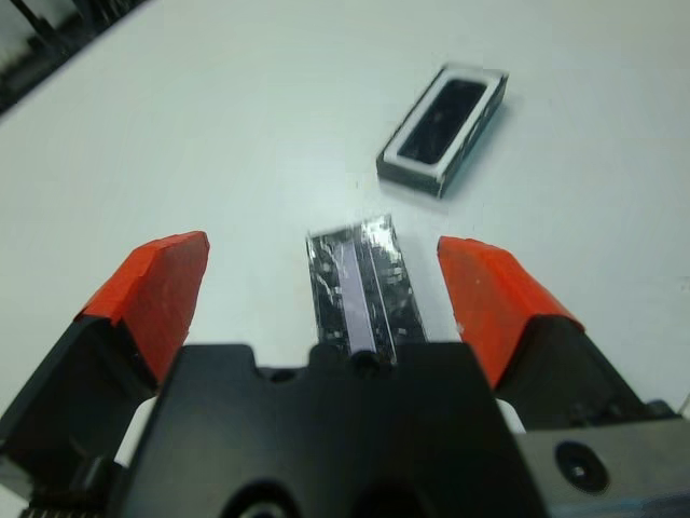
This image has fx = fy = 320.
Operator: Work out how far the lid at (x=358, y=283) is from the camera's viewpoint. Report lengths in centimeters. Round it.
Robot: Looks like 18 centimeters.
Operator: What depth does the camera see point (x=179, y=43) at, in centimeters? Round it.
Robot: About 37 centimeters.
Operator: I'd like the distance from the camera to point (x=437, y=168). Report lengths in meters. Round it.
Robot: I'd say 0.20 meters.
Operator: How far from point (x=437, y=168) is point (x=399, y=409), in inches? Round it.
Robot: Best guess: 7 inches.
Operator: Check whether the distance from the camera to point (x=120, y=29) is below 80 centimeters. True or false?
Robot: true
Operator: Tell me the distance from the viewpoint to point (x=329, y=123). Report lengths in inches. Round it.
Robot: Depth: 10 inches.
